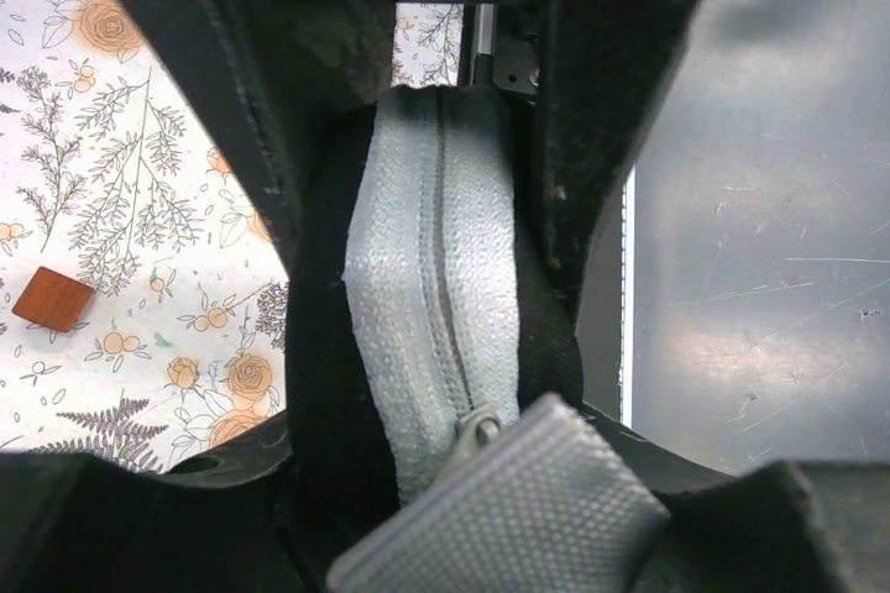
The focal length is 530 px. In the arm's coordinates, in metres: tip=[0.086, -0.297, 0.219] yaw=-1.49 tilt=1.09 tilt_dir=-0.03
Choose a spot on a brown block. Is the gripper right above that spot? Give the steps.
Brown block: pixel (55, 297)
Where the gripper would land: (448, 368)
Offset right in the picture ~ -0.190 m
Offset up in the picture ~ 0.052 m
Picture right, in the arm's axes = (cos(yaw), sin(yaw)) = (cos(-1.49), sin(-1.49)) = (0.081, -0.997)
Picture up, in the arm's axes = (-sin(yaw), cos(yaw)) = (0.997, 0.081)
Move = offset right * picture right + offset up * picture up = -0.190 * (0.081, -0.997) + 0.052 * (0.997, 0.081) = (0.036, 0.194) m
Target = tip + move = (0.086, -0.297) + (0.036, 0.194) = (0.122, -0.103) m
Length of the move = sqrt(0.036**2 + 0.194**2) = 0.197 m
Lined up (within 0.02 m)? 0.197 >= 0.02, so no
